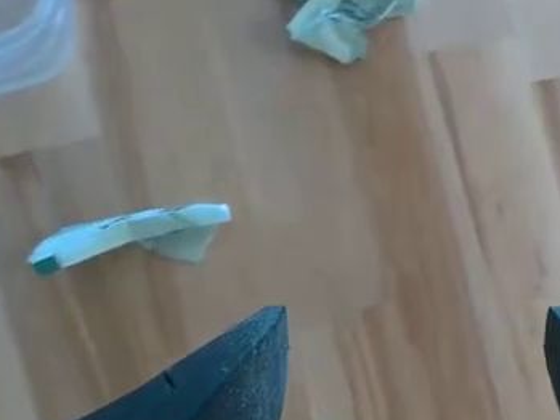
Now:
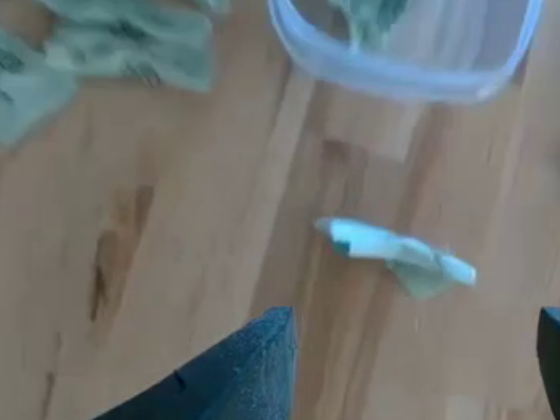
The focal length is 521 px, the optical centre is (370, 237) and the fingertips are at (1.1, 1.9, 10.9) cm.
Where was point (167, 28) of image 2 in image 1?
out of view
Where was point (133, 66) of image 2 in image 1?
out of view
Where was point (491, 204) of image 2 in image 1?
[222, 125]
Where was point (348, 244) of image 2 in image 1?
[54, 259]
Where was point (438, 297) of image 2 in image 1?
[211, 247]
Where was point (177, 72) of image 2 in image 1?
out of view
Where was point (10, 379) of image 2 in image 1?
out of view
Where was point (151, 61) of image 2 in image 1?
out of view
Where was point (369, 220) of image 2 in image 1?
[95, 215]
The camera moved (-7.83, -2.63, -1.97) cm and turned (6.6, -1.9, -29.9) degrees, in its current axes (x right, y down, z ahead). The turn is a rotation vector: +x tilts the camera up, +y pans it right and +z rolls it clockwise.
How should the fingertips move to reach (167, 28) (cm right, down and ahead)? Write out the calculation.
Same point in image 1: out of view, so can't triangulate
Estimated depth ≈ 17.9 cm
Right of the camera = (x - centre x) · depth / focal length = (167 - 370) · 17.9 / 521 = -7.0 cm
Down from the camera = (y - centre y) · depth / focal length = (28 - 237) · 17.9 / 521 = -7.2 cm
Offset = (right, down, depth) - fingertips = (-7.0, -7.2, 17.9) - (1.1, 1.9, 10.9) = (-8.1, -9.1, 7.0) cm
Is that point where the fingertips would close? no
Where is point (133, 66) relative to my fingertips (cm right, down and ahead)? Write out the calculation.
Same point in image 1: out of view, so can't triangulate
Estimated depth ≈ 17.6 cm
Right of the camera = (x - centre x) · depth / focal length = (133 - 370) · 17.6 / 521 = -8.0 cm
Down from the camera = (y - centre y) · depth / focal length = (66 - 237) · 17.6 / 521 = -5.8 cm
Offset = (right, down, depth) - fingertips = (-8.0, -5.8, 17.6) - (1.1, 1.9, 10.9) = (-9.1, -7.7, 6.7) cm
Is that point where the fingertips would close? no
